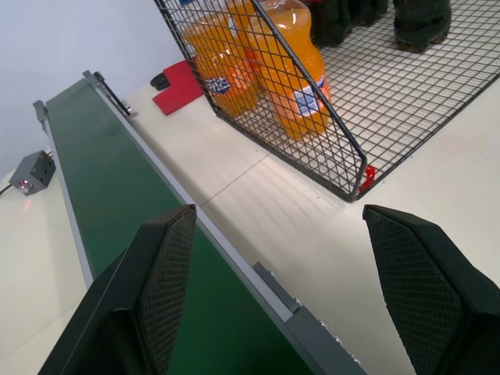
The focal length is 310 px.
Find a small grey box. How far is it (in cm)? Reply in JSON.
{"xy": [30, 171], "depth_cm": 48.0}
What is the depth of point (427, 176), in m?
0.26
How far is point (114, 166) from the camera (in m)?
0.28
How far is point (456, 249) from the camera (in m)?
0.07
